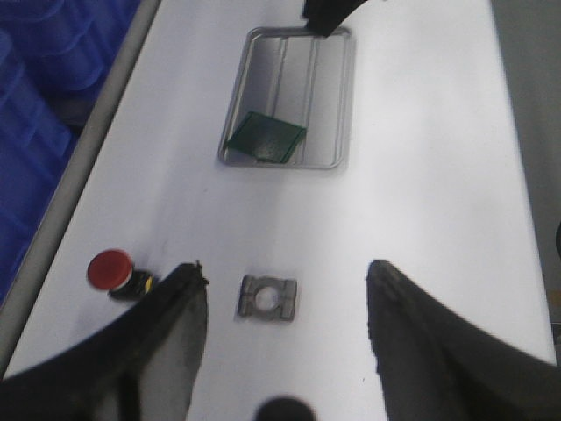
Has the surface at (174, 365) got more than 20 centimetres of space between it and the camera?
No
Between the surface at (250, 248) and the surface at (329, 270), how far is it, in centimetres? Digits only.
8.1
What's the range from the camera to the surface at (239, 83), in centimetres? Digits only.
53.8
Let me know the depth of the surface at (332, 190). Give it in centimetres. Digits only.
45.3
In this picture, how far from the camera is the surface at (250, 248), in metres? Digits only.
0.431
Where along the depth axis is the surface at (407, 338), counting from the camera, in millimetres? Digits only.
83
